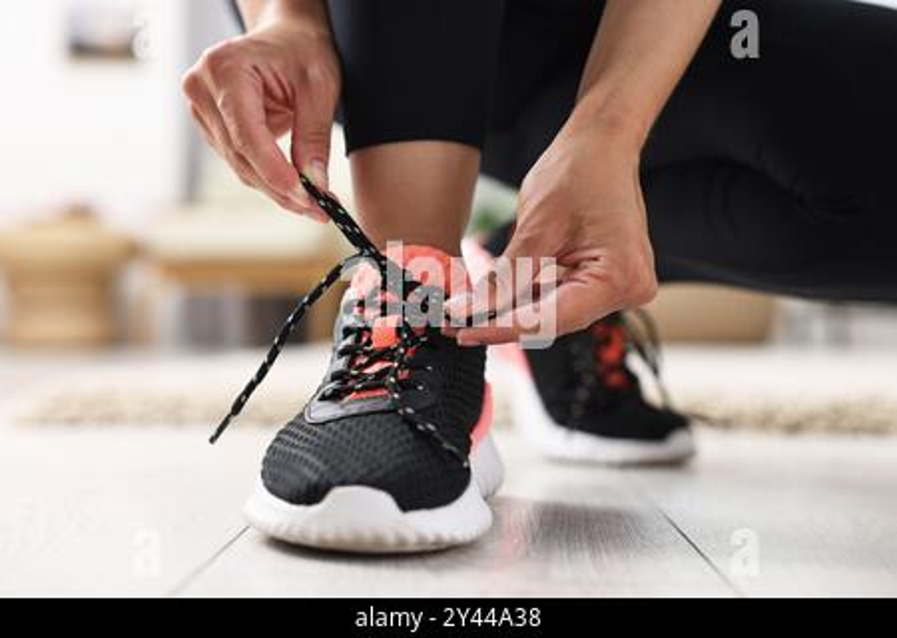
Estimate the camera's range to the black sneaker located at (385,439). Give it in cm. Roughly is fine. Answer: 75
What's the range from the camera to the white rubber sole located at (383,515) in cm? Roughly is fine. Answer: 72
Give me the depth of the black and white shoelace located at (317,294). Give it in cm. Roughly is fine. Answer: 81
